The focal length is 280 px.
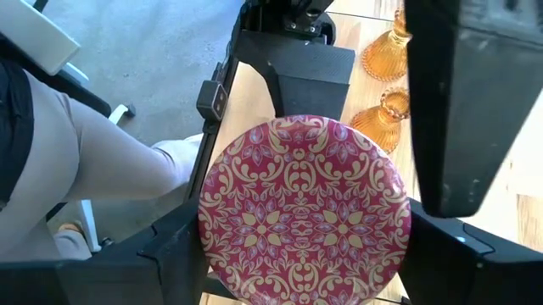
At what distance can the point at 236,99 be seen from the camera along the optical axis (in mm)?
451

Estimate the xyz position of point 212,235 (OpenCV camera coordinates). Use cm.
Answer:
(-1.9, 2.4, 8.0)

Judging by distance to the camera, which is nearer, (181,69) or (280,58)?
(280,58)

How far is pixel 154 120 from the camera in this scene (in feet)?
4.429

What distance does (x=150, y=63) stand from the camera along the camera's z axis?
145.4 cm

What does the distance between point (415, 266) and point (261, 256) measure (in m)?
0.046

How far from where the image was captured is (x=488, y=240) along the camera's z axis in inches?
2.57

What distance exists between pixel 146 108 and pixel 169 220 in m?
1.455

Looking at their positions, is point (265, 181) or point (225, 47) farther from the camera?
point (225, 47)

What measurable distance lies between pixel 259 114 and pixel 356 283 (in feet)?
1.245

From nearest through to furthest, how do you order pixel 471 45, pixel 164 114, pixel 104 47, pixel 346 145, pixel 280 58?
pixel 471 45 → pixel 346 145 → pixel 280 58 → pixel 164 114 → pixel 104 47

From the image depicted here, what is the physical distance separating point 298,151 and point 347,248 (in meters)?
0.031

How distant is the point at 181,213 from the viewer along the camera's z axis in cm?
8.2

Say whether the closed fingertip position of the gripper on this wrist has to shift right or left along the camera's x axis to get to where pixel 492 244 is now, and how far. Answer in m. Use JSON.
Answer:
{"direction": "right", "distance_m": 0.040}

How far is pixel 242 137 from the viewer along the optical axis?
79 mm

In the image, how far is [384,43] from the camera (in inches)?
14.90

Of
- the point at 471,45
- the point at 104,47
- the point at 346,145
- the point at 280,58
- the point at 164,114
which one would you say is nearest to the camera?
the point at 471,45

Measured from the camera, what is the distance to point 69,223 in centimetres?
107.3

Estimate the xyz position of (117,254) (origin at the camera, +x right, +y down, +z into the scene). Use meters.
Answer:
(-0.034, 0.022, 0.059)

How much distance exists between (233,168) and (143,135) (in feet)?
4.592

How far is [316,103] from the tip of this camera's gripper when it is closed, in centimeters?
4.7

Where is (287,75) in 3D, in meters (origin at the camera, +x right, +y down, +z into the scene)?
(0.005, -0.035, 0.127)

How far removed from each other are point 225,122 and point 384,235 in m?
0.386

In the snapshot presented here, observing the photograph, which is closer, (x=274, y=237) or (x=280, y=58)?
(x=274, y=237)

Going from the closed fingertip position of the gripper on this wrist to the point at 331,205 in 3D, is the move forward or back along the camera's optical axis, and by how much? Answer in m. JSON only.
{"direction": "back", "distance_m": 0.033}

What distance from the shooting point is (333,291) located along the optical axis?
78 mm

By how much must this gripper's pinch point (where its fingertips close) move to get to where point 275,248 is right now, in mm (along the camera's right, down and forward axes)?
(-11, 9, -31)
